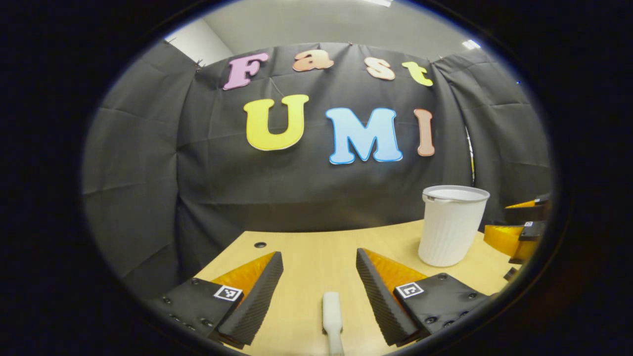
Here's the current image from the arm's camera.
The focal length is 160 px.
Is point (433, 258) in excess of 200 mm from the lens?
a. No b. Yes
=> b.
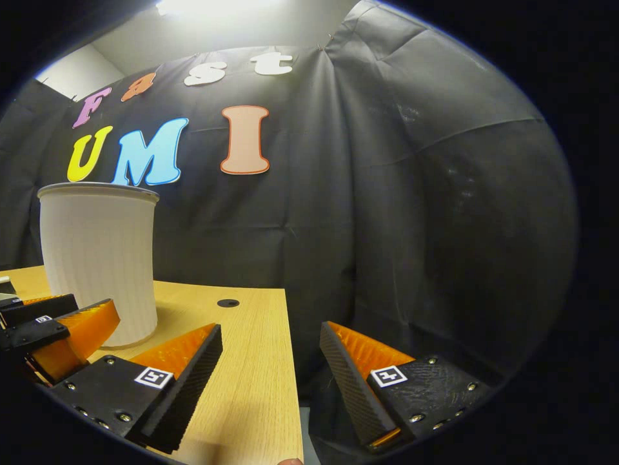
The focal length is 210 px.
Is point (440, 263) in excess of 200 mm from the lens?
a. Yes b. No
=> a.
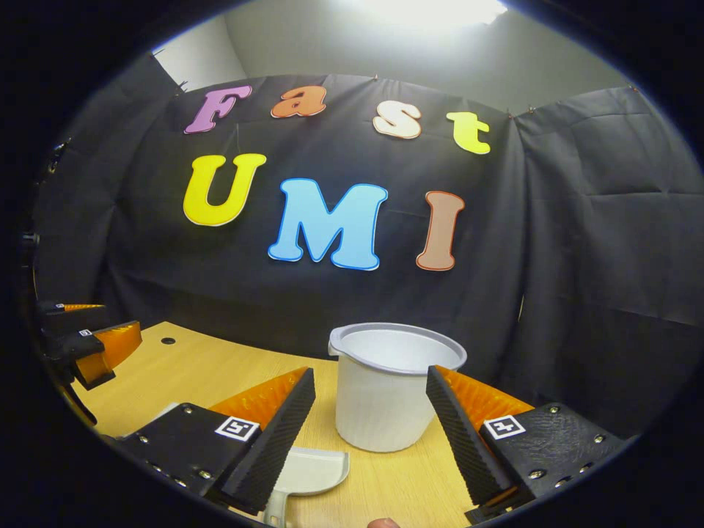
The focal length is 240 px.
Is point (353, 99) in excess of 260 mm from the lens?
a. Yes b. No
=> a.
